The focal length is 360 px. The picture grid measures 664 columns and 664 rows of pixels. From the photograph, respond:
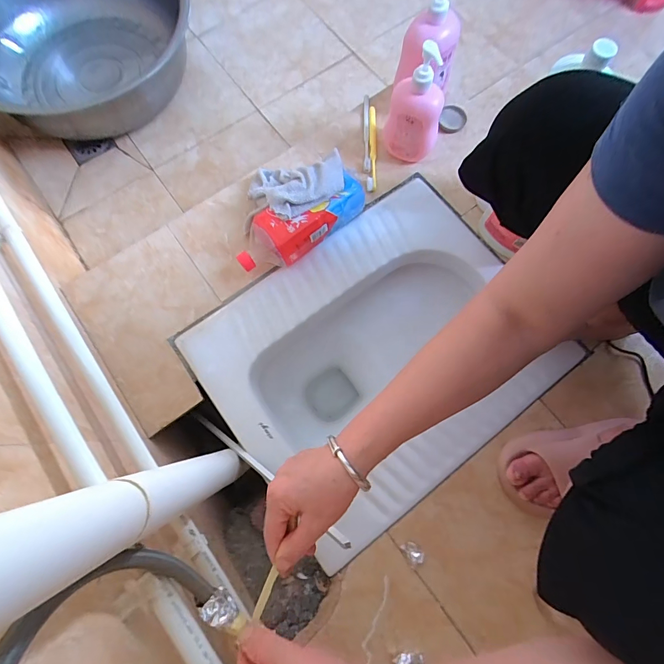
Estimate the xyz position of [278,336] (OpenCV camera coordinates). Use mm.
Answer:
(-86, 7, 578)

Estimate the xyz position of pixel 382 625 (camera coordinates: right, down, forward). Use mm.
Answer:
(67, 387, 475)

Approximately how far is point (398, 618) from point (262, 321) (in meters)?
0.46

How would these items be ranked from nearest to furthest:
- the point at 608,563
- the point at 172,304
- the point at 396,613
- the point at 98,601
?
the point at 98,601
the point at 608,563
the point at 396,613
the point at 172,304

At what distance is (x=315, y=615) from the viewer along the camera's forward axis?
1.571ft

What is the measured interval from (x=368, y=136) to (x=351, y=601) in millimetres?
755

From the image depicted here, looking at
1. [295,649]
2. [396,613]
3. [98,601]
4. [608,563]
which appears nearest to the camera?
[295,649]

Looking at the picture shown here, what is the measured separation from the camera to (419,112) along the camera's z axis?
0.57 metres

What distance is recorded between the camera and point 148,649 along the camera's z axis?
0.952 feet

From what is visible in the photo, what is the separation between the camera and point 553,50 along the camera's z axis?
39.45 inches

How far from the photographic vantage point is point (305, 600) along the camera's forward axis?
0.49 m

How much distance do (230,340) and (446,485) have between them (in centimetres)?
38.9

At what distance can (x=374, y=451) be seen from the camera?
0.960ft

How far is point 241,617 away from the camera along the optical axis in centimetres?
31.5

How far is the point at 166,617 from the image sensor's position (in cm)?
28.8

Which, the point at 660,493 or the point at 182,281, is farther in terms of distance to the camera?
the point at 182,281

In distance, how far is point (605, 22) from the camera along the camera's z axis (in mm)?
1004

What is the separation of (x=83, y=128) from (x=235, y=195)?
57.0 centimetres

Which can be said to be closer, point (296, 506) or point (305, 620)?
point (296, 506)

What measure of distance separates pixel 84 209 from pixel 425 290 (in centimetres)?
82.1

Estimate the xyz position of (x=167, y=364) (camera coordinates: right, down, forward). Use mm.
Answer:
(-255, 50, 559)

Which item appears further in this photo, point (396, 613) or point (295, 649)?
point (396, 613)

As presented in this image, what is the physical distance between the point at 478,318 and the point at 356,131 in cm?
55.2
